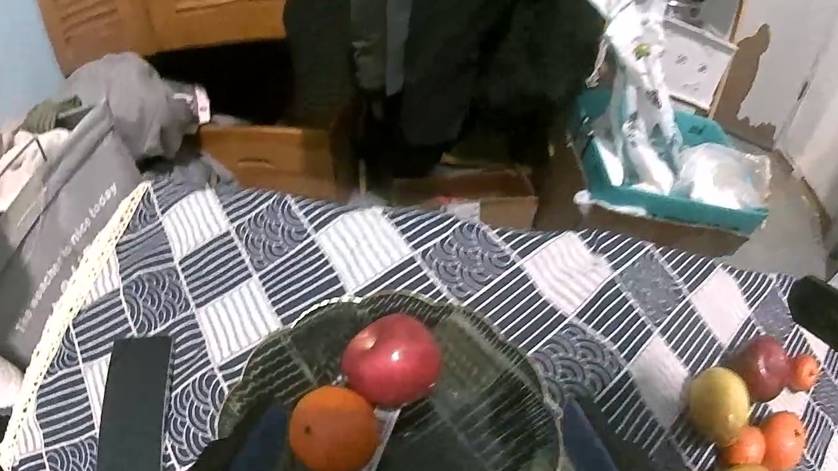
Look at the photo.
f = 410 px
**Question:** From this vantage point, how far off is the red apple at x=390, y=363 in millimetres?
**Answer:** Approx. 285 mm.

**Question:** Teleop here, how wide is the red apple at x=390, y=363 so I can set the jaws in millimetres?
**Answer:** Approx. 72 mm.

